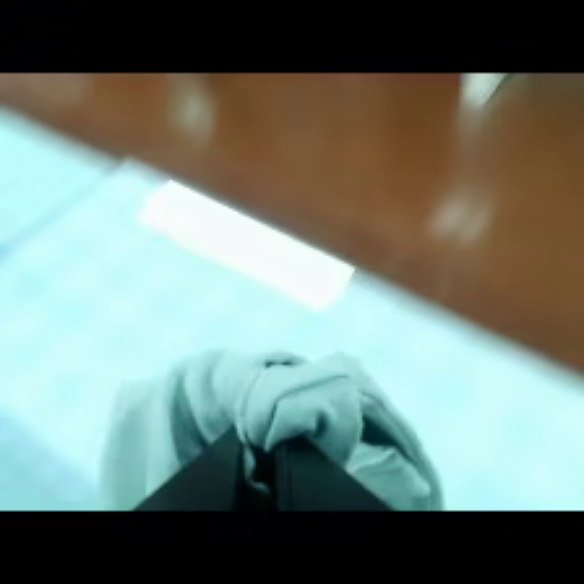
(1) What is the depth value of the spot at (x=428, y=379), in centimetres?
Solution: 59
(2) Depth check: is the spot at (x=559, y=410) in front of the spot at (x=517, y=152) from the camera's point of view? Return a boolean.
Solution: true
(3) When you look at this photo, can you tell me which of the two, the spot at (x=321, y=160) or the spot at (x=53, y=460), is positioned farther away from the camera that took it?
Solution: spot at (x=321, y=160)
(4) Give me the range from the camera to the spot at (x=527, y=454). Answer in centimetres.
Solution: 53
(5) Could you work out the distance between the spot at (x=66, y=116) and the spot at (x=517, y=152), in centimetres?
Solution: 65
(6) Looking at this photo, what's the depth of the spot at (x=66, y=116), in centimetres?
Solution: 91
